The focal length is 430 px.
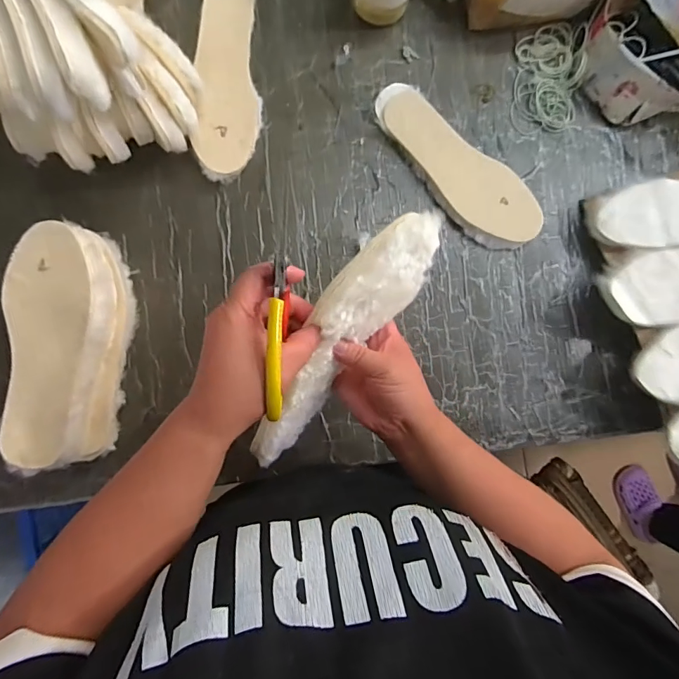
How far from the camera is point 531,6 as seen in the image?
535mm

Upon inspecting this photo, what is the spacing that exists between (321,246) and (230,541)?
0.391 m

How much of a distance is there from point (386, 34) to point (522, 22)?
184 mm

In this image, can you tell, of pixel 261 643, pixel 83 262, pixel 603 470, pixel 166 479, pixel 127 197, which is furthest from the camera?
pixel 603 470

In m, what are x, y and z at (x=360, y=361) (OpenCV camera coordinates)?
(0.018, 0.019, 0.365)

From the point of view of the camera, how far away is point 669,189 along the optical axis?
552 mm

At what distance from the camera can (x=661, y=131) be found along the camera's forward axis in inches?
23.40

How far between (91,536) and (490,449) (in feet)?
1.457

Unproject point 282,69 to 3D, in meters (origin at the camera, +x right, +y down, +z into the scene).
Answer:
(-0.076, -0.361, 0.580)

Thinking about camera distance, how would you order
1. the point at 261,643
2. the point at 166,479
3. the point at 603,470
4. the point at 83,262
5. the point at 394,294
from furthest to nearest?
the point at 603,470 > the point at 83,262 > the point at 394,294 > the point at 166,479 > the point at 261,643

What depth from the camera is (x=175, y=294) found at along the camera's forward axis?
1.821ft

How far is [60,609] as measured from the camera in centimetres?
28.1

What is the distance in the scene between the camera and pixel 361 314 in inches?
13.92

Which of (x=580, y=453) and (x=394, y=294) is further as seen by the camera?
(x=580, y=453)

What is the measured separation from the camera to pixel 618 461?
1.291 metres

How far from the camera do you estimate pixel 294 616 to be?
0.234m

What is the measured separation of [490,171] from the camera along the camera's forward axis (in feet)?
1.823

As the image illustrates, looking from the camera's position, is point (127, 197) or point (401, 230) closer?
point (401, 230)

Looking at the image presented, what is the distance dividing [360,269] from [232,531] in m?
0.202

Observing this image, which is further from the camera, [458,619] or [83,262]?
[83,262]

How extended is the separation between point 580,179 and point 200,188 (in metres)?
0.509

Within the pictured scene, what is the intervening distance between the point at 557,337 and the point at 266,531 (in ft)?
1.503

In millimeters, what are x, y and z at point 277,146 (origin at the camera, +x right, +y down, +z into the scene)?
(-83, -256, 576)
